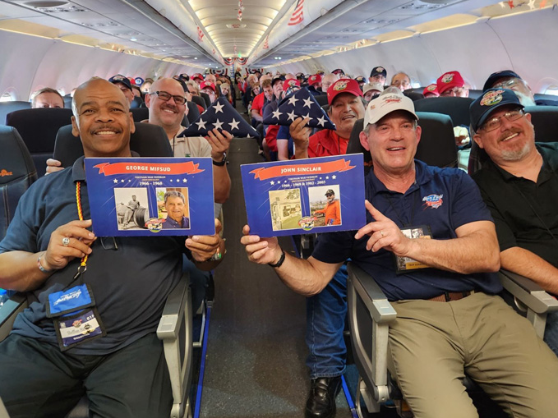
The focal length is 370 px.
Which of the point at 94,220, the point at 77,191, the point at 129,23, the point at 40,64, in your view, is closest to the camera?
the point at 94,220

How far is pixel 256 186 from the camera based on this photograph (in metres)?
1.54

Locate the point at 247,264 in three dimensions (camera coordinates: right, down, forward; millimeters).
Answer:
(-355, 632, 4222)

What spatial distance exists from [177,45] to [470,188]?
12554 millimetres

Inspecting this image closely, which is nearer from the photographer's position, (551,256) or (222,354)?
(551,256)

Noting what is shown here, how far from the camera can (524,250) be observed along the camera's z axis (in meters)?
2.07

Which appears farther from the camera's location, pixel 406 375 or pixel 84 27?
pixel 84 27

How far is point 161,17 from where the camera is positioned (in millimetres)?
7169

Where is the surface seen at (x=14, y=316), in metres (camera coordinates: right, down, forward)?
(-1.26, 0.51, 1.76)

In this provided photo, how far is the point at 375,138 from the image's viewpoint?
2.21 m

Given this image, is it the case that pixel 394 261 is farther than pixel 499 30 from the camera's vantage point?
No

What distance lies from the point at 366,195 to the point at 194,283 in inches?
44.9

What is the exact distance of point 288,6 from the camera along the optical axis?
1087 cm

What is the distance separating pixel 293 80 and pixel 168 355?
6982 millimetres

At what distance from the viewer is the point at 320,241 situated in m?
2.04

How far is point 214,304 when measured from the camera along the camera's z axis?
3523mm

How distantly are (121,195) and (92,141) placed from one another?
0.73 meters

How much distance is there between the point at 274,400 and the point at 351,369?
2.06 ft

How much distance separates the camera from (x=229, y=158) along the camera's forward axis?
817 centimetres

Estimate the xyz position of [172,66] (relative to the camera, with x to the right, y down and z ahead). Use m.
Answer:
(-7.61, -10.20, 26.49)

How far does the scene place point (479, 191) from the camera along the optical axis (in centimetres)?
221

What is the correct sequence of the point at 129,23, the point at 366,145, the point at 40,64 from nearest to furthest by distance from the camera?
the point at 366,145
the point at 129,23
the point at 40,64

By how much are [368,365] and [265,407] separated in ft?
3.12
